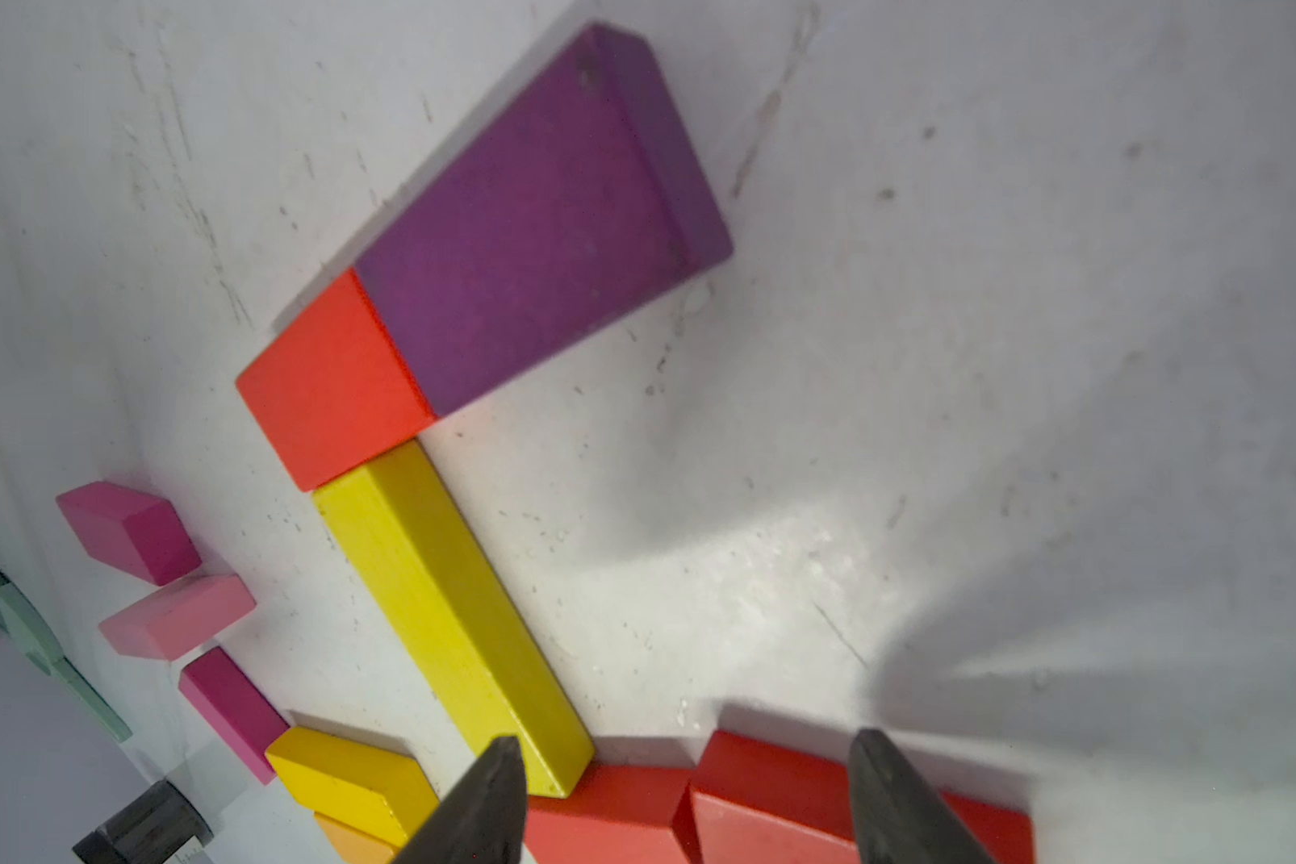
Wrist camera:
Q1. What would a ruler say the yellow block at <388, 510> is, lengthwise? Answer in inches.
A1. 3

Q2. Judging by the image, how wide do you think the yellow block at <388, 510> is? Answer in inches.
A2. 1

